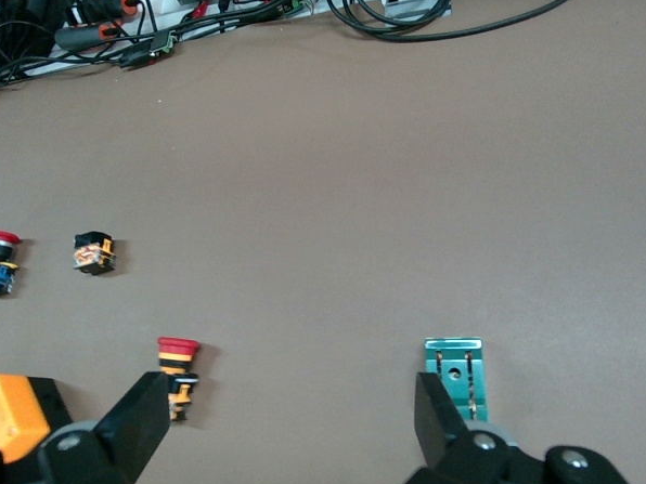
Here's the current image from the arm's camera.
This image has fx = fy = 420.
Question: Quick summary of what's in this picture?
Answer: A wrist-camera view of a brownish-grey work surface with black gripper fingers at the bottom, a teal-green part, a few small red-, black- and orange-coloured components, and black cables along the top.

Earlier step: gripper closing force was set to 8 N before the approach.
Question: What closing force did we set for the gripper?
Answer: The gripper closing force was set to 8 N.

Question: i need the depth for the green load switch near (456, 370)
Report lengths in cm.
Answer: 30.2cm

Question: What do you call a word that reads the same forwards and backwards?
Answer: It's called a palindrome.

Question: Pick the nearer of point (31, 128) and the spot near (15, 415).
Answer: the spot near (15, 415)

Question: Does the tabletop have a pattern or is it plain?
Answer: Plain, no pattern

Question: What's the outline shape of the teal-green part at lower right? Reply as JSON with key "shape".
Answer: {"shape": "rectangular"}

